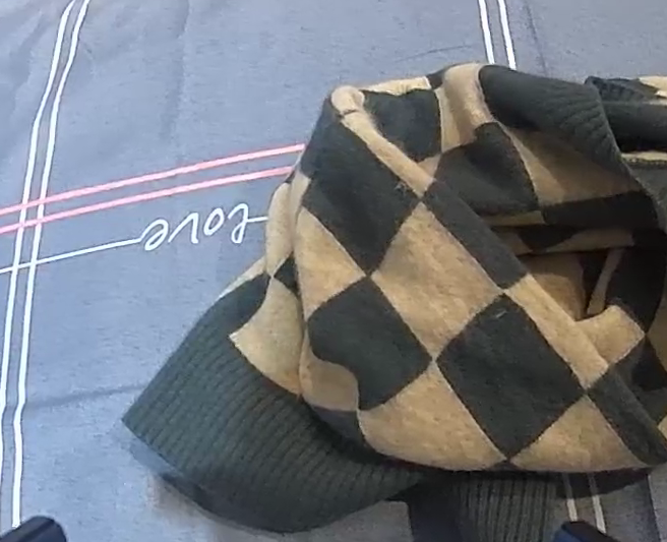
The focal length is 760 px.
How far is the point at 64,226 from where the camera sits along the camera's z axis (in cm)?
45.1

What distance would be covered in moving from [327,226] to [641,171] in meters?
0.144

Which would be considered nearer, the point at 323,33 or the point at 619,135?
the point at 619,135

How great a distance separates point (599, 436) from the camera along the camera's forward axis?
0.299 metres

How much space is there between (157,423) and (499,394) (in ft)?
0.563

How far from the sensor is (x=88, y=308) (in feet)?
1.387

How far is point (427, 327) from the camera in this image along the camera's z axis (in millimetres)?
324

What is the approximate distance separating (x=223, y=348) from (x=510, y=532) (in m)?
0.169

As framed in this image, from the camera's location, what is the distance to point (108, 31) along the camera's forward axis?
0.525 metres

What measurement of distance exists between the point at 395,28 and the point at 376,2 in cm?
3.0

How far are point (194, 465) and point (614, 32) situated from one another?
0.374 metres

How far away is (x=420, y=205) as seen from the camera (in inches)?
13.05

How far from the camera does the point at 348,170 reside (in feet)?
1.155

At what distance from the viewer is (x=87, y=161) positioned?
47.1 cm

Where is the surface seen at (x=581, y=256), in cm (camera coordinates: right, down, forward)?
(11.9, -0.8, 35.3)

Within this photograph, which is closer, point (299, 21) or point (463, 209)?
point (463, 209)

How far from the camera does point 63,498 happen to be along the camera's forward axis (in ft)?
1.224

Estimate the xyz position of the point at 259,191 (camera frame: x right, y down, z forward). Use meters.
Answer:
(-0.043, -0.047, 0.443)

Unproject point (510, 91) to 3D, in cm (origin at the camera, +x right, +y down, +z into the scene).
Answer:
(8.2, -8.5, 34.1)

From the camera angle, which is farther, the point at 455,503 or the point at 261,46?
the point at 261,46

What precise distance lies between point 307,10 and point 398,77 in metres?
0.090
